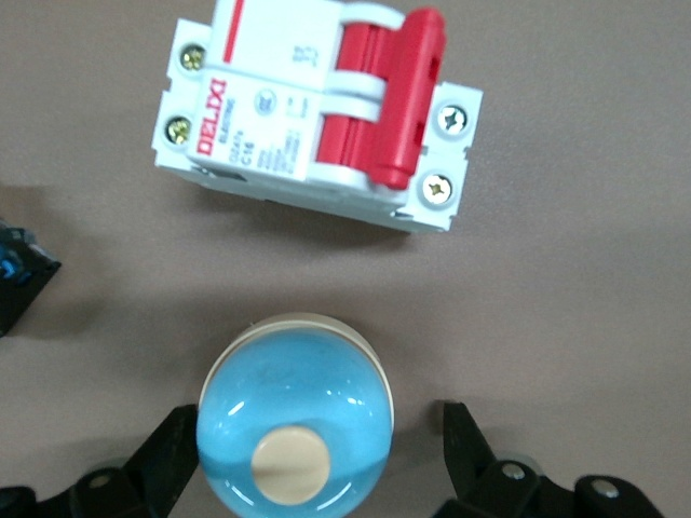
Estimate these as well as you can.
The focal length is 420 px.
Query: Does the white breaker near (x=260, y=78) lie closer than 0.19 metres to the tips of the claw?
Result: Yes.
